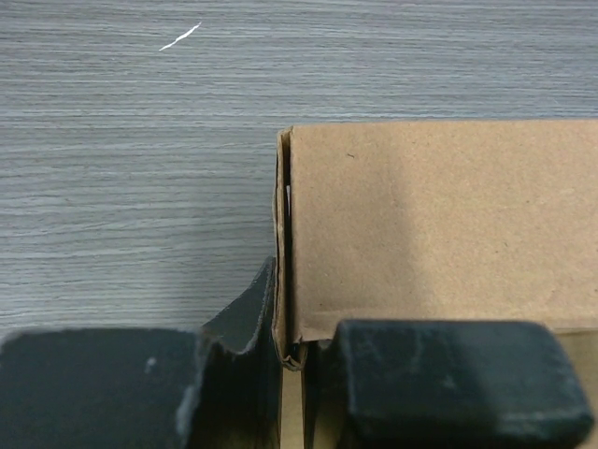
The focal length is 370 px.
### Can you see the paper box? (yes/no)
yes

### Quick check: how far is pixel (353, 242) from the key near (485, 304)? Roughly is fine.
There isn't a key in this view.

